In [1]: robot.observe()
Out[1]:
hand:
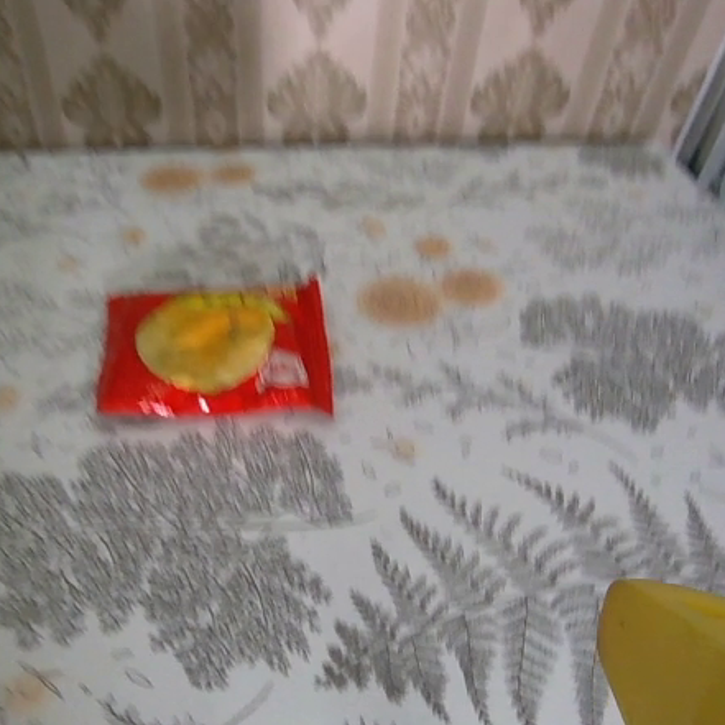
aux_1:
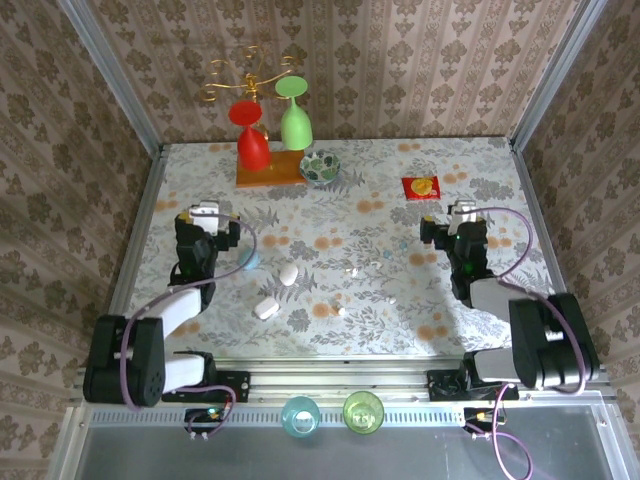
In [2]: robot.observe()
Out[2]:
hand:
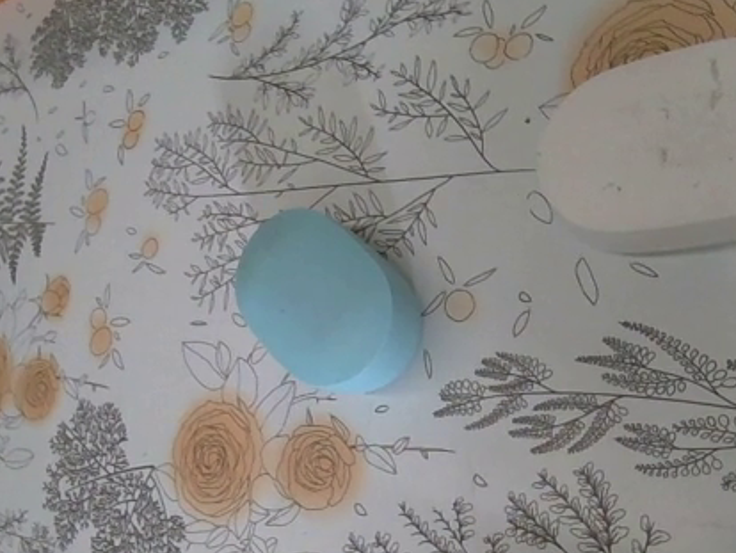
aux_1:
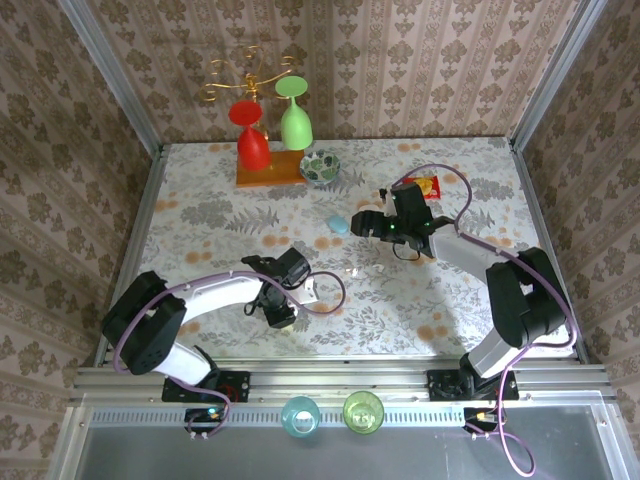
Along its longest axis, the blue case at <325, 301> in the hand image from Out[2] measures 6.1 cm.
